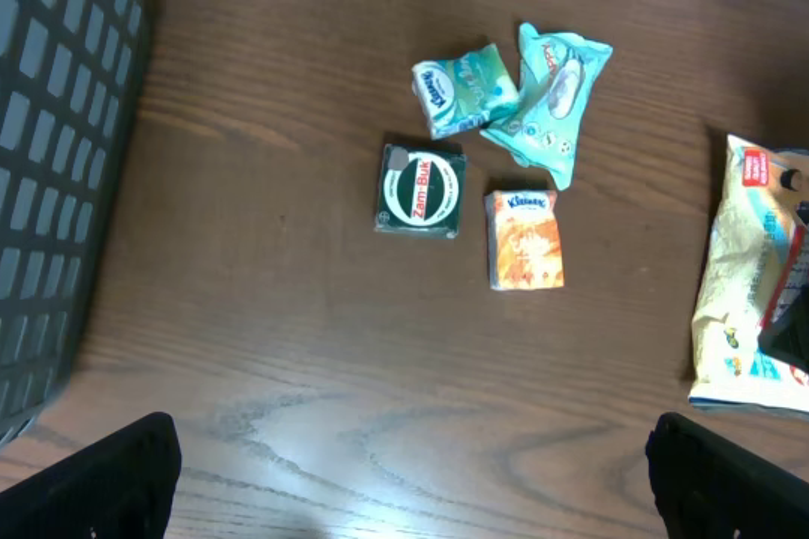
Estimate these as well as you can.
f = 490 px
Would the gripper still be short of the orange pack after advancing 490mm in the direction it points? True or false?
false

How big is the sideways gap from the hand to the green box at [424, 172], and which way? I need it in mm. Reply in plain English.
I'd say 11mm right.

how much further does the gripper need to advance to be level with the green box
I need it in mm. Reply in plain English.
Roughly 286mm.

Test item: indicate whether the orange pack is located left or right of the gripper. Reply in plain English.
right

